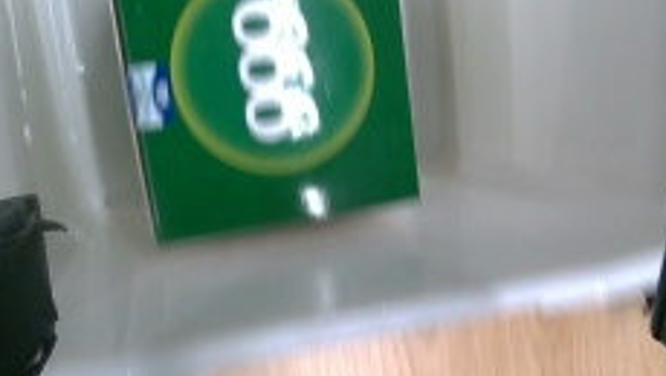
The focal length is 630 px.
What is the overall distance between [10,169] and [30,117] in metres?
0.021

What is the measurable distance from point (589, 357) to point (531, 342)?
32mm

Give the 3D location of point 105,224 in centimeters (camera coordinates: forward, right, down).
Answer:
(23.6, -8.7, 1.4)

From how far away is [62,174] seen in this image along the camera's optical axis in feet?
0.757

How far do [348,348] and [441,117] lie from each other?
10.5cm

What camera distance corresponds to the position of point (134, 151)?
0.763ft

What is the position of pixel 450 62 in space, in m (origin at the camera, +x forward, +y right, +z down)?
(0.261, 0.048, -0.052)

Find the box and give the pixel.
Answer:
(267, 67)

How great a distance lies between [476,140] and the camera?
0.270 metres

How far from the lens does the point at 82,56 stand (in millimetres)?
224

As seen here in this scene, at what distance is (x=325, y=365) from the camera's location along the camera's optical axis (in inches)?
10.47

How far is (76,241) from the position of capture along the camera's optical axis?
9.20 inches

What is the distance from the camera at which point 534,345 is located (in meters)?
0.290

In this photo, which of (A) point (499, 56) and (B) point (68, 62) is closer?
(B) point (68, 62)

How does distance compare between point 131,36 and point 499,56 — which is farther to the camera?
point 499,56

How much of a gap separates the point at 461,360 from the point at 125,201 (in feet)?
0.524

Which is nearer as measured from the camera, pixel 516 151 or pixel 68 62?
pixel 68 62

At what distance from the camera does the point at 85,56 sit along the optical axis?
0.224m
